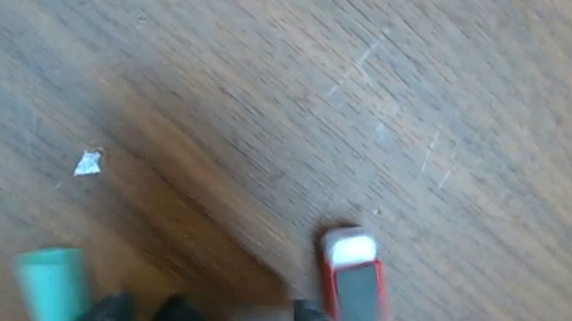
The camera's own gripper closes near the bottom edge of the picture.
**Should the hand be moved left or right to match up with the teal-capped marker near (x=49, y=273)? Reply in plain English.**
Aligning the TCP with the teal-capped marker near (x=49, y=273) requires a shift to the left.

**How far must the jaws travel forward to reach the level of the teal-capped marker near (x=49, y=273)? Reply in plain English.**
The fingertips would draw level with the teal-capped marker near (x=49, y=273) after a forward move of 0.3 inches.

